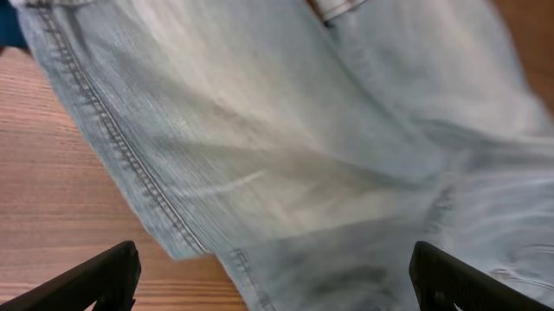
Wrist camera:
Tell me how far the end effector's fingertips are from the denim at 308,145.
1) 19cm 2) 12cm

1

